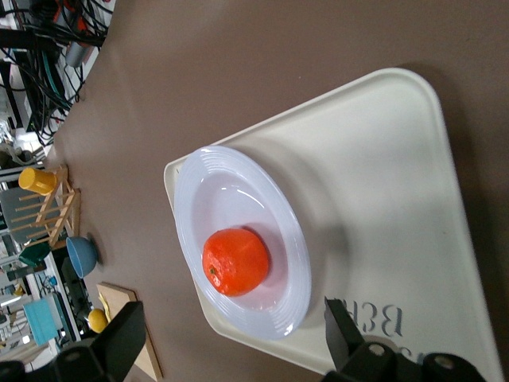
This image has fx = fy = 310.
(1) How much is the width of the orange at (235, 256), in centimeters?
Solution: Roughly 7.0 centimeters
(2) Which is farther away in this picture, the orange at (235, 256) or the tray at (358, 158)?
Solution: The orange
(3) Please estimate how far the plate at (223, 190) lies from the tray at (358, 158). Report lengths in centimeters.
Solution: Roughly 18.7 centimeters
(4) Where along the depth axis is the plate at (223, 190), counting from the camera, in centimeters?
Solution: Roughly 38.2 centimeters
